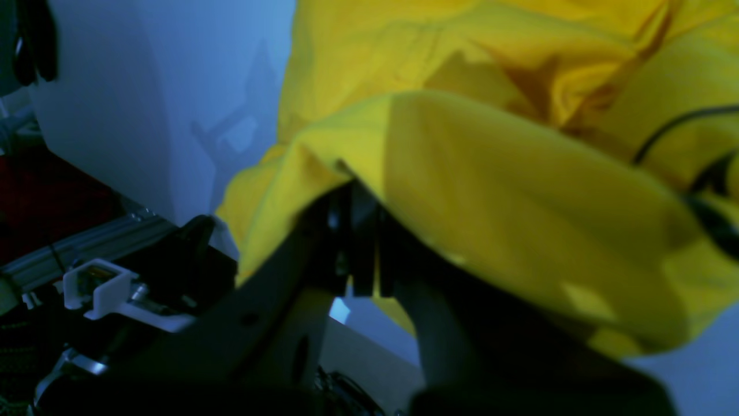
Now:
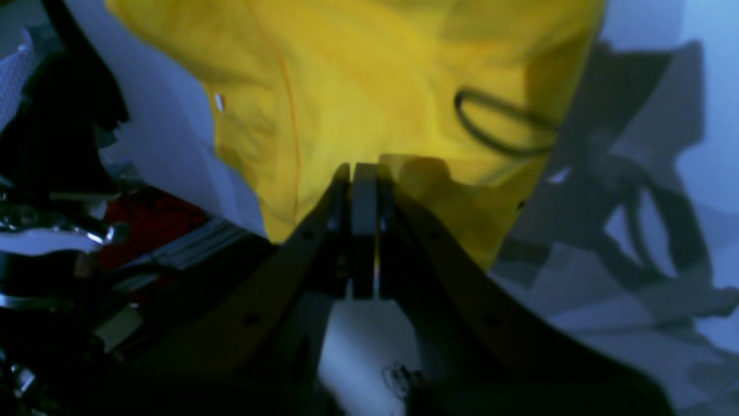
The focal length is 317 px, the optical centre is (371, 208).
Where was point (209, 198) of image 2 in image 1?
[171, 210]
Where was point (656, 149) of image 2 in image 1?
out of view
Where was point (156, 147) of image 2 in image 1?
[96, 130]
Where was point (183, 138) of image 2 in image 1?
[154, 139]
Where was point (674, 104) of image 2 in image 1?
out of view
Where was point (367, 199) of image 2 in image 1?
moved
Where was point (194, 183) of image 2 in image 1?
[151, 188]
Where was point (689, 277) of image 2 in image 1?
out of view
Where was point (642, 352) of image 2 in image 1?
out of view
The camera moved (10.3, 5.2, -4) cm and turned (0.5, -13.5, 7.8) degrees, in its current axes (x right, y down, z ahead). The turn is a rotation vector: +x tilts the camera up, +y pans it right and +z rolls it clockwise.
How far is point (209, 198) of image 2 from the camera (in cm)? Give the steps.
In image 1: (171, 210)
Lens distortion: small
Corrected for the turn = (171, 210) rotated by (-0.5, 13.5, -7.8) degrees = (265, 232)
Disparity in x = 265 - 209 = 56 px
Pixels from centre = 265 - 371 = -106 px
Depth = (focal length · move right - pixels from centre · move ahead) / disparity = (317 · 10.3 - (-106) · (-4)) / 56 = (3265.1 - 424) / 56 = 2841.1 / 56 = 50.7 cm
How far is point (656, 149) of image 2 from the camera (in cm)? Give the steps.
In image 1: out of view, so can't triangulate
Depth ≈ 10.5 cm
